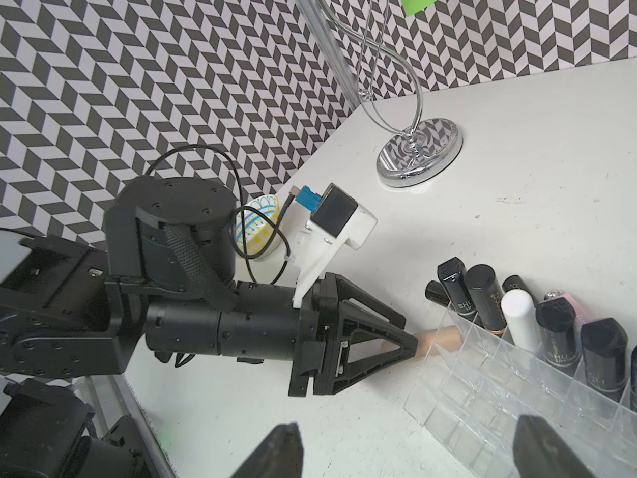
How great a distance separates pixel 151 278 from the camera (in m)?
0.258

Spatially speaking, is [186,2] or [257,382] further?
[186,2]

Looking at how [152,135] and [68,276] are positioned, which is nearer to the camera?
[68,276]

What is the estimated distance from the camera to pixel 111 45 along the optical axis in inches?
24.02

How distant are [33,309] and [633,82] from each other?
2.101 ft

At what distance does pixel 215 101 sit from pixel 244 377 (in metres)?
0.506

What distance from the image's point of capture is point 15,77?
563mm

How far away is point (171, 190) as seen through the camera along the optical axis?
253mm

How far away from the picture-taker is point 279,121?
793 millimetres

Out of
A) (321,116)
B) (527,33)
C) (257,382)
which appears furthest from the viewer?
(321,116)

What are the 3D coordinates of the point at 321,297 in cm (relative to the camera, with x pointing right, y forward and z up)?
(0.6, 28.1, -4.4)

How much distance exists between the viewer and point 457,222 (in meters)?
0.389

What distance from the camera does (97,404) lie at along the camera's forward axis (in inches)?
21.68

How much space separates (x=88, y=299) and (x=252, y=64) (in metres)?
0.606

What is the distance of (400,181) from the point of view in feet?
1.671

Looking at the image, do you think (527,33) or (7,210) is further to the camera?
(7,210)

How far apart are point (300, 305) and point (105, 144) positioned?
51.4 cm

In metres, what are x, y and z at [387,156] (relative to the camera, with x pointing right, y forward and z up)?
(0.122, 0.560, 0.130)

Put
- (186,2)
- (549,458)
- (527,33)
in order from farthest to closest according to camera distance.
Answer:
1. (186,2)
2. (527,33)
3. (549,458)

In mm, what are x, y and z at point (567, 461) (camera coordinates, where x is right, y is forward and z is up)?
(52, 63, -44)

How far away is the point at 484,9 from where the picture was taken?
0.508m

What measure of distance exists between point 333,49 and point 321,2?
0.351m

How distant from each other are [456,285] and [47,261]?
27.7 centimetres
